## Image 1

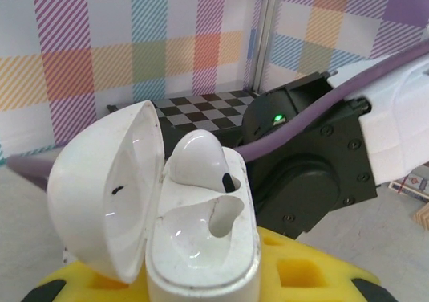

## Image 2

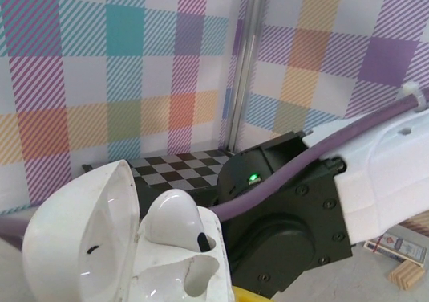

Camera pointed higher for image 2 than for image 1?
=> yes
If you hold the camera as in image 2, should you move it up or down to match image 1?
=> down
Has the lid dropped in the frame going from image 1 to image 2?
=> yes
